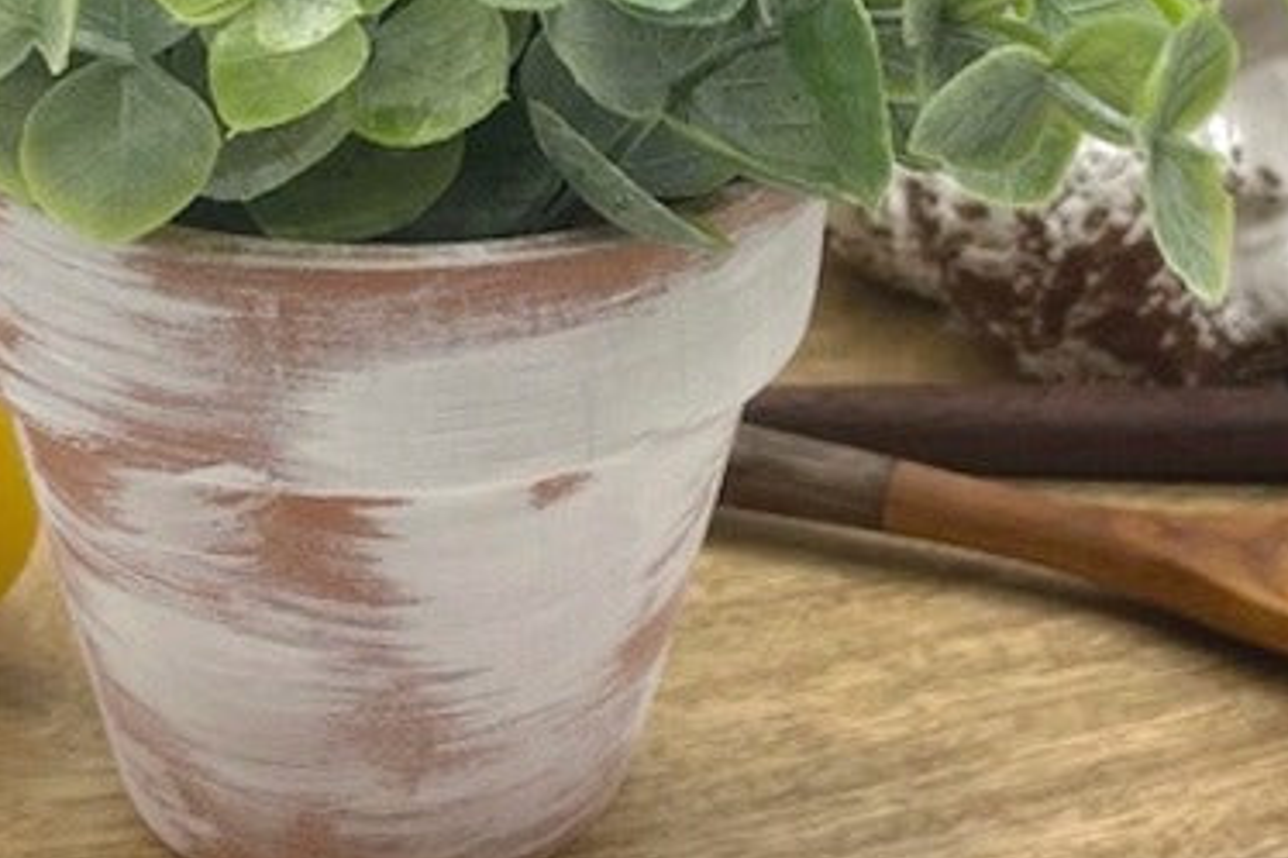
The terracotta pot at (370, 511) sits 0.70 metres from the camera.
